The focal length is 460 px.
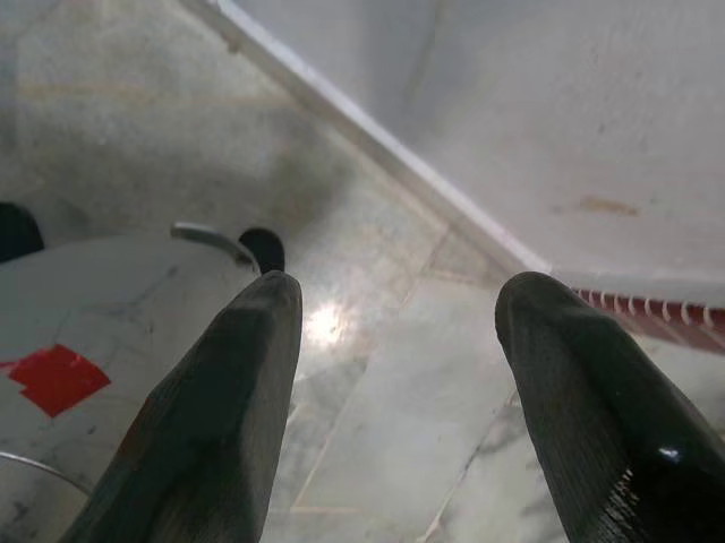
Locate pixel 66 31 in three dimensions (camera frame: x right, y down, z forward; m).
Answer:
(-0.362, -0.292, 0.555)

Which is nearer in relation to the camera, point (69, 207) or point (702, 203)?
point (702, 203)

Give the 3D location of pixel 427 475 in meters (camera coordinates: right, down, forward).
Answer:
(0.096, 0.309, 0.687)

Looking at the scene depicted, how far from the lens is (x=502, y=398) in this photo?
2.275 ft

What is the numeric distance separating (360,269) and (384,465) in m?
0.292

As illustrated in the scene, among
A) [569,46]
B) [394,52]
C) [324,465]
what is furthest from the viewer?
[324,465]

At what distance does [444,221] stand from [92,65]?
0.493 metres

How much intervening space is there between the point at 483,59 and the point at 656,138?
0.350 feet

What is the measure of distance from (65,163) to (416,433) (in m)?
0.599

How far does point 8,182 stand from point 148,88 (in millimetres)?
209

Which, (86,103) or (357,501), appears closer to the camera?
(86,103)

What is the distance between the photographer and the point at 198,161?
0.603 metres

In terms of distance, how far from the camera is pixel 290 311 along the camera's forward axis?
89mm

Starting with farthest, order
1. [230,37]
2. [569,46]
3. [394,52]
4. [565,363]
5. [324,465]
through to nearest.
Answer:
[324,465]
[230,37]
[394,52]
[569,46]
[565,363]

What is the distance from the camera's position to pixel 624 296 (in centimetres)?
44.6

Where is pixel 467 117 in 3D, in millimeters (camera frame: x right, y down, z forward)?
(81, -119, 357)

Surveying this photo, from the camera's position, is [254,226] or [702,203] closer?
[702,203]

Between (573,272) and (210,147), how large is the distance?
0.473 m

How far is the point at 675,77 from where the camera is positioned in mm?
193

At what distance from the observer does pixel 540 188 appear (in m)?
0.379

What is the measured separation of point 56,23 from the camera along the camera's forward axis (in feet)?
1.814

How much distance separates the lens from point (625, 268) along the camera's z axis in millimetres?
398

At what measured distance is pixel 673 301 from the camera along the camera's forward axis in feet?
1.266
